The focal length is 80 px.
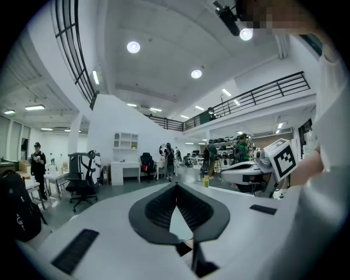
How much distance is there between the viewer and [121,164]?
2.482m

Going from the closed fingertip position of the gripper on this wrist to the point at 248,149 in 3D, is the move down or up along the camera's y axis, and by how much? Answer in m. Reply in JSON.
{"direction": "down", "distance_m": 0.184}

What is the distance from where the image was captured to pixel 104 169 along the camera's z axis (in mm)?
2186

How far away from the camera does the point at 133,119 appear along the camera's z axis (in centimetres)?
334.7

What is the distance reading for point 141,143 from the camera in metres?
3.413

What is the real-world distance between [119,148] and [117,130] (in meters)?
0.725

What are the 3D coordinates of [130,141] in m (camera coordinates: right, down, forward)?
(-1.707, 0.036, 3.056)

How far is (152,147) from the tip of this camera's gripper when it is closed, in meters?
3.705

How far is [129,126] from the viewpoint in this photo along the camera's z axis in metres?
3.221

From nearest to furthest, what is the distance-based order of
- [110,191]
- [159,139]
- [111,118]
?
[110,191] → [111,118] → [159,139]

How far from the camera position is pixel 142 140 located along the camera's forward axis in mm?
3451

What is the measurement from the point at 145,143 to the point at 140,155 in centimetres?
58.8

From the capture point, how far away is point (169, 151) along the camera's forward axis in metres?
3.381

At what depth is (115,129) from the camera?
2.876m

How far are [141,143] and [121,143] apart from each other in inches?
31.99

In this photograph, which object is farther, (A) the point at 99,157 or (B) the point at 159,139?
(B) the point at 159,139

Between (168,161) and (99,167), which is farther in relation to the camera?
(168,161)

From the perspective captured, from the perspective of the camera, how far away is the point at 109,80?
11.139 feet

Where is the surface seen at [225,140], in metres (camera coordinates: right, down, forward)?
(2.423, -0.009, 3.499)

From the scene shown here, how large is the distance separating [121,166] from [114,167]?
0.749 feet

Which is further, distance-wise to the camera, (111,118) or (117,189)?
(111,118)

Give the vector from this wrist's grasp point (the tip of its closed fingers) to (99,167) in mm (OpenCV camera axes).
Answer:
(-2517, 849, 2048)

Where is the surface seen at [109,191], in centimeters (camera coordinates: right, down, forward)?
(-181.2, 145.0, 172.0)

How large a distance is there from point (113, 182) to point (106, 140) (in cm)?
154.1

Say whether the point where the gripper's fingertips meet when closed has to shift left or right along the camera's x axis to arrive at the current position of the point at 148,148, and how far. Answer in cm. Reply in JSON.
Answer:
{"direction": "left", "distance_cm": 114.3}

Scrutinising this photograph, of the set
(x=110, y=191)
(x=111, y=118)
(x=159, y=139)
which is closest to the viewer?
(x=110, y=191)

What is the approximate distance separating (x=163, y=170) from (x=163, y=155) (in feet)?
2.514
